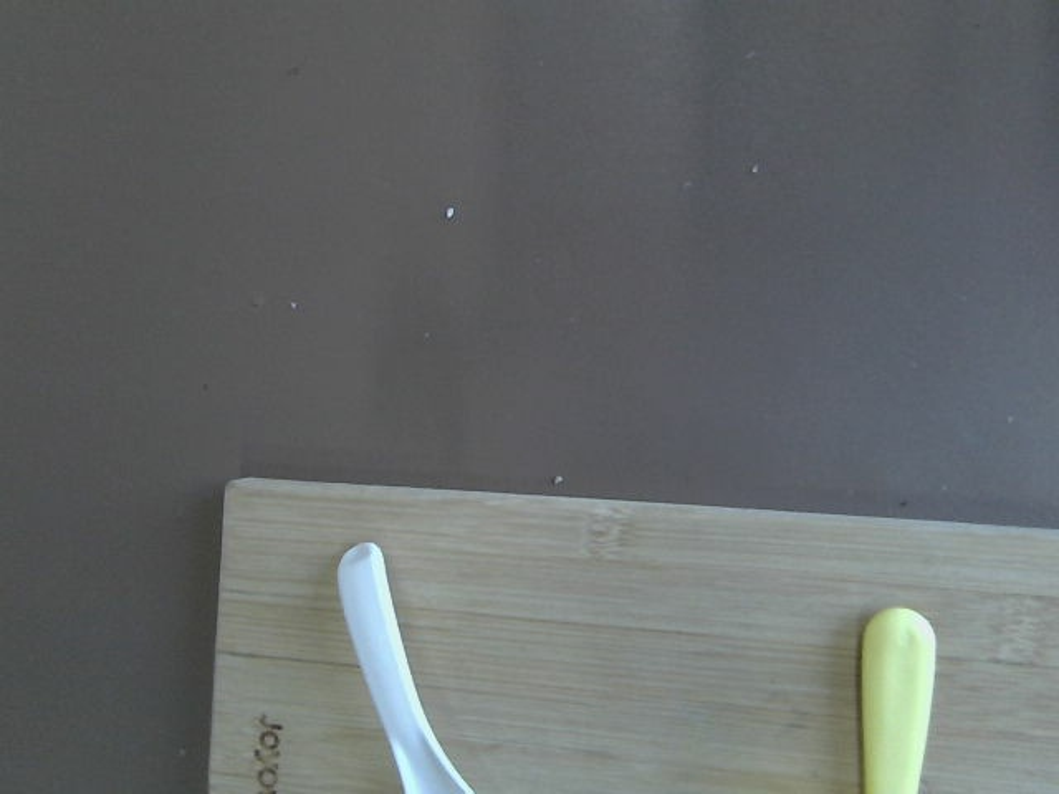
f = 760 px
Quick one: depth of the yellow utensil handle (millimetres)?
241

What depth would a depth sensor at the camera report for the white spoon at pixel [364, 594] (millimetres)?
262

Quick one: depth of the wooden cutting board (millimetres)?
264

